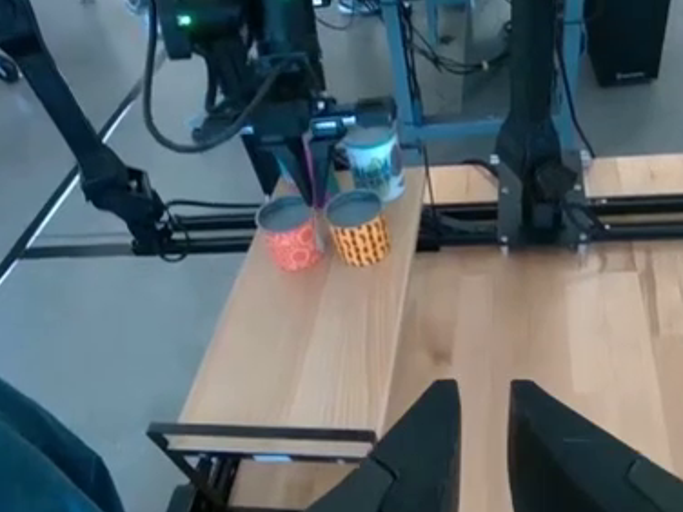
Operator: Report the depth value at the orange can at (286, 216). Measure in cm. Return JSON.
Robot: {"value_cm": 64.1}
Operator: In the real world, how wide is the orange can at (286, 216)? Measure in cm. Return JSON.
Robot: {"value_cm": 6.0}
